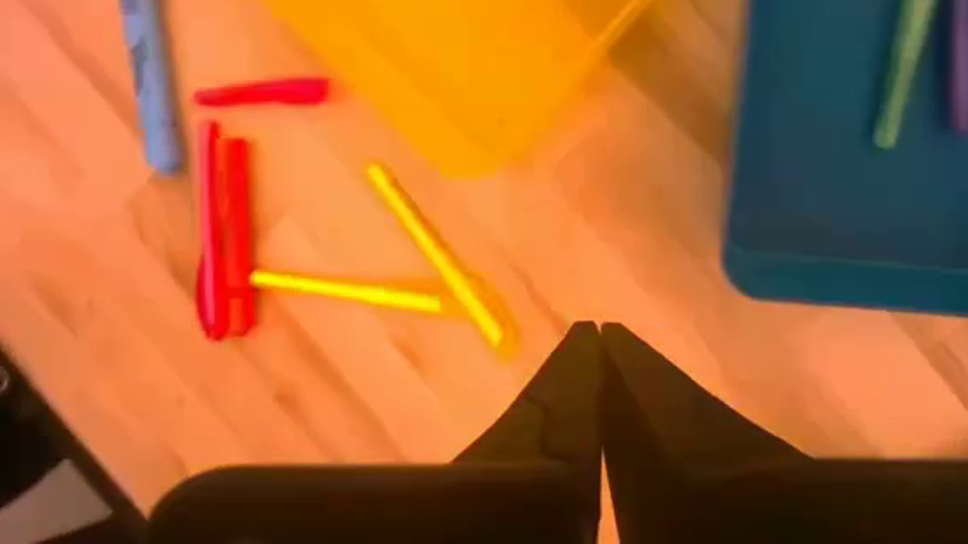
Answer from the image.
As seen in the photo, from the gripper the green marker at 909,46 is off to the right.
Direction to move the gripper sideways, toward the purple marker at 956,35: right.
